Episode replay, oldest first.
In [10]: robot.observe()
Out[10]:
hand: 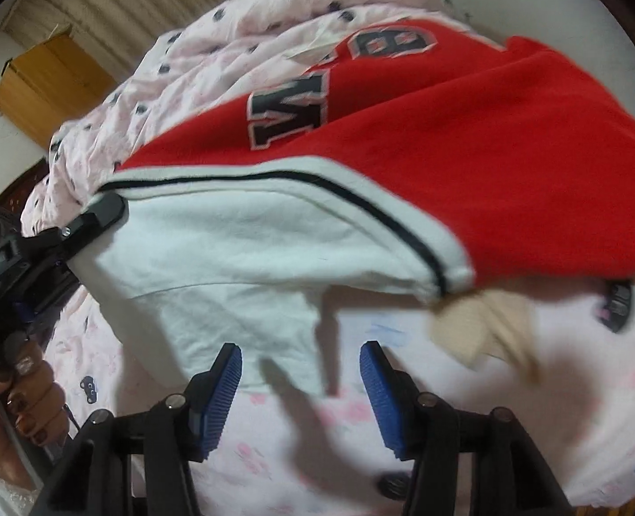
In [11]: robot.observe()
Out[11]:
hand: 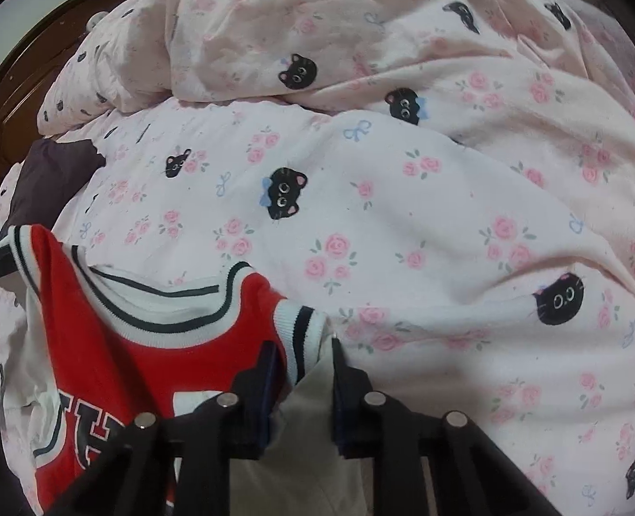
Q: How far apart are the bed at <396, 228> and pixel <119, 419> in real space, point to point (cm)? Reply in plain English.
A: roughly 16.4 cm
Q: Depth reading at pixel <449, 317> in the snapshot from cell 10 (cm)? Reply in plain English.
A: About 11.1 cm from the camera.
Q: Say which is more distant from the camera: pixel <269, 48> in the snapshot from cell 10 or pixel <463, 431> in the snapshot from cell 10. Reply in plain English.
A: Pixel <269, 48> in the snapshot from cell 10.
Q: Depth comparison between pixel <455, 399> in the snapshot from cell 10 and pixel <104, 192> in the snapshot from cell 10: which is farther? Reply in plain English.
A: The farther one is pixel <104, 192> in the snapshot from cell 10.
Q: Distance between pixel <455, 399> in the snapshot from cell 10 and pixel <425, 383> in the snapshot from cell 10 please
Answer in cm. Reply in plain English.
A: Around 1.7 cm, point to point.
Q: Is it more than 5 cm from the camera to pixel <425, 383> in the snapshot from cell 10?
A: yes
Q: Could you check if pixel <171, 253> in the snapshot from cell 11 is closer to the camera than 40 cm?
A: yes
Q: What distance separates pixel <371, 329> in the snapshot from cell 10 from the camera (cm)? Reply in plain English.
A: Around 12.8 cm.
